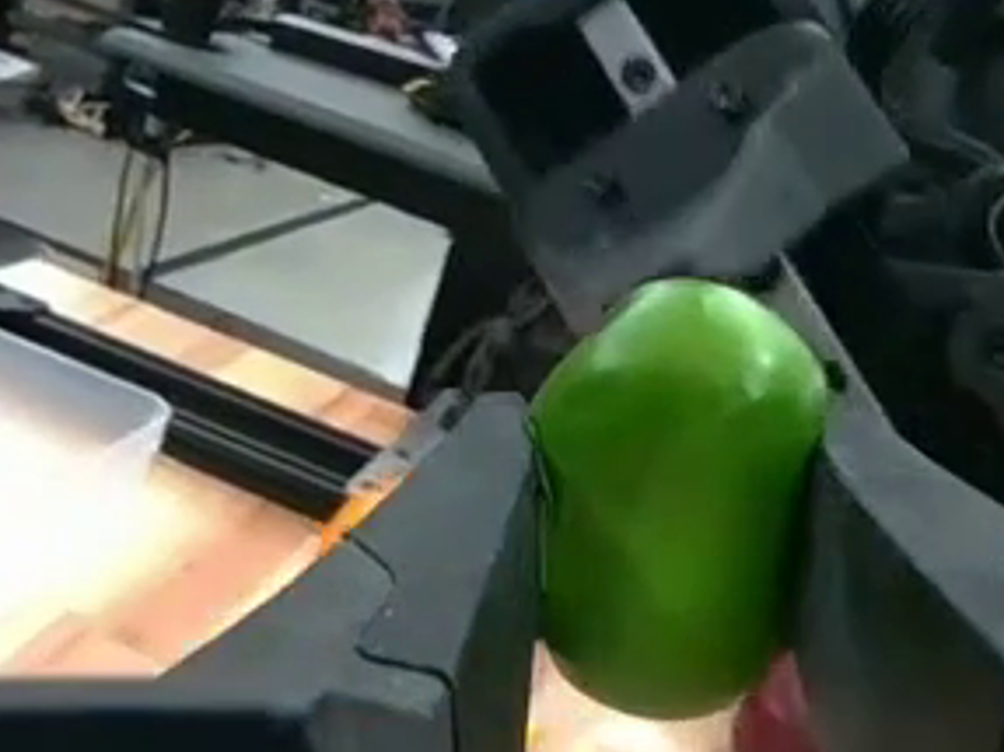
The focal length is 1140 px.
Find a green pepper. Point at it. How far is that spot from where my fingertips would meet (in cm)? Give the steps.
Where the fingertips would meet: pixel (661, 442), depth ≈ 11.0 cm
Green pepper: pixel (673, 494), depth ≈ 9.0 cm
Ahead = object depth - fingertip depth = 9.0 - 11.0 = -2.0 cm
Right of the fingertips ≈ -0.1 cm
Down from the fingertips ≈ 0.1 cm
Straight-line distance = √(ahead² + right² + down²) = √((-2.0)² + (-0.1)² + 0.1²) = 2.0 cm
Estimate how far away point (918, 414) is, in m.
0.184
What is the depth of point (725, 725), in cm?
54.7
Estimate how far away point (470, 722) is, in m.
0.063
